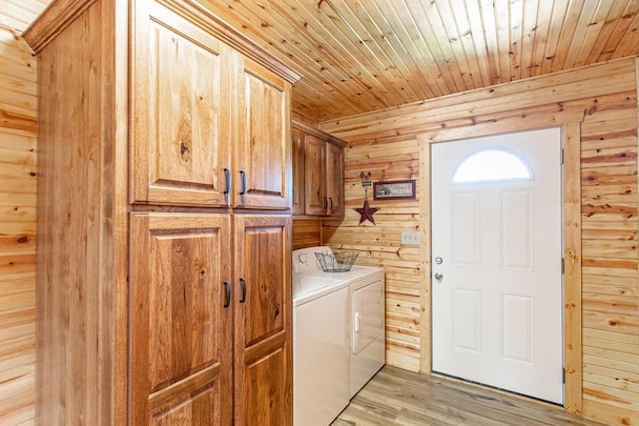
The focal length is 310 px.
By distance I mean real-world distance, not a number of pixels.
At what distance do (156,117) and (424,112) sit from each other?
2.44 m

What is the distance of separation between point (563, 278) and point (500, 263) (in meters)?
0.41

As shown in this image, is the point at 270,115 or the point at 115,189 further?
the point at 270,115

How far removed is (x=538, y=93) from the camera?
2435 mm

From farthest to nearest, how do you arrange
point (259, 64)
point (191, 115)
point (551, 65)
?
point (551, 65)
point (259, 64)
point (191, 115)

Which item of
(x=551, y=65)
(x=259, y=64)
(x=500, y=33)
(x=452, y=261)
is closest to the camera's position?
(x=259, y=64)

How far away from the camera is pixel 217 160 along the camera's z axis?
51.3 inches

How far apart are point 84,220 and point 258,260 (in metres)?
0.70

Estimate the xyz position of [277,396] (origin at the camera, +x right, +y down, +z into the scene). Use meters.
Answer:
(-0.22, 0.95, 1.64)

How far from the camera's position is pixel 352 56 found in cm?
210

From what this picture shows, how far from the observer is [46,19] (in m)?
1.18

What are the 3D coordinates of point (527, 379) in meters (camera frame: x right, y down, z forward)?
(1.61, 1.29, 2.48)

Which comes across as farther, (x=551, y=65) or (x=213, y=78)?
(x=551, y=65)

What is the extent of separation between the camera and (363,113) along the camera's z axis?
3.21 metres

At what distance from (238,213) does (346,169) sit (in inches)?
81.4

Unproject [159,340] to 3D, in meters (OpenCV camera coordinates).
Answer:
(-0.57, 0.45, 1.10)

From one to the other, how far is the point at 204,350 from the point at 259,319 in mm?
317

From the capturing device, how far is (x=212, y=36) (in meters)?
1.29

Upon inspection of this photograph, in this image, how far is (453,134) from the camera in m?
2.75

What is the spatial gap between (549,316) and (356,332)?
4.74 ft

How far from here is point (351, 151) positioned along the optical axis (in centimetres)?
329

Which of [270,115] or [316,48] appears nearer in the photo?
[270,115]

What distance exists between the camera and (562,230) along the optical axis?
235 centimetres
